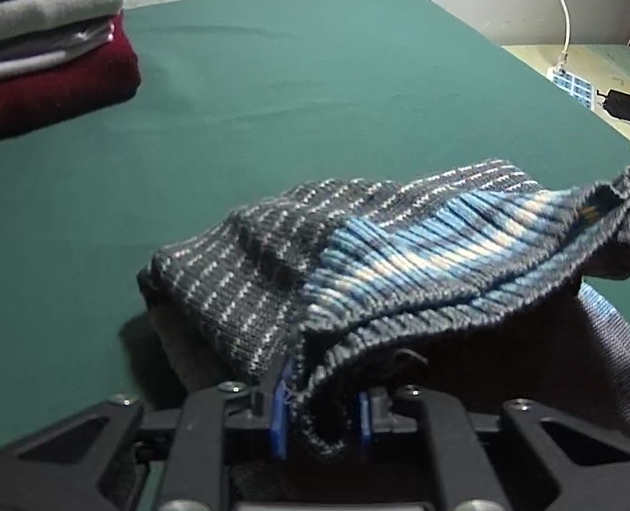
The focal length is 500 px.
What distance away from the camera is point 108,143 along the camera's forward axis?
343 millimetres

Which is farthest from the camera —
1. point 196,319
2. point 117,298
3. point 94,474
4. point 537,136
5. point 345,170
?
point 537,136

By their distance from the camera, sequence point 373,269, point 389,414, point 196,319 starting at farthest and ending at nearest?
point 196,319
point 373,269
point 389,414

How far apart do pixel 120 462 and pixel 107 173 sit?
282 mm

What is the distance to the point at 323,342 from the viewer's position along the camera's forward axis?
0.14 meters

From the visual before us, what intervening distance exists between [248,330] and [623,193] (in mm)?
152

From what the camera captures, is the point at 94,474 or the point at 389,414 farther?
the point at 389,414

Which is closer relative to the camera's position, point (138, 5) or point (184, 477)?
point (184, 477)

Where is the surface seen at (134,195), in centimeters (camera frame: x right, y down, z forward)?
(-11.6, -3.8, 30.7)

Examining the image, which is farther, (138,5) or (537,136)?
(138,5)

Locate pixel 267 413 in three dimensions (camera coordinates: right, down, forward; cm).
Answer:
(-1.1, 3.5, 10.7)

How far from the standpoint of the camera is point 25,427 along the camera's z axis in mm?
196

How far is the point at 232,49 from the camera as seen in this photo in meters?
0.46

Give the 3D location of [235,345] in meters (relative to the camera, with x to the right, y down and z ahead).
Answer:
(-0.029, 0.032, 0.178)

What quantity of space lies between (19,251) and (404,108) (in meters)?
0.32

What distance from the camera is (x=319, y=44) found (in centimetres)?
49.1

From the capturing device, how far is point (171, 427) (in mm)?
96

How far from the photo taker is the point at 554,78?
0.75m

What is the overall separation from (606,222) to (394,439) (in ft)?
0.40

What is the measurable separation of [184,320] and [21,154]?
0.713ft

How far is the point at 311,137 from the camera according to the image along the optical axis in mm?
371

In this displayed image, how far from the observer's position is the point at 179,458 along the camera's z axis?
75 millimetres

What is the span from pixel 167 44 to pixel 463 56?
319 mm
